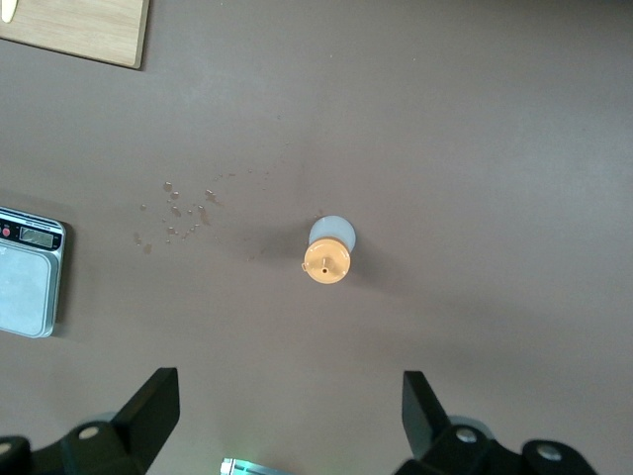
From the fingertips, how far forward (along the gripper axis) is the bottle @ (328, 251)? approximately 27.6 cm
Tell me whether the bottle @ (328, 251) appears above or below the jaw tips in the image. above
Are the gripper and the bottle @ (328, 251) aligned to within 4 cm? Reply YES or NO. YES
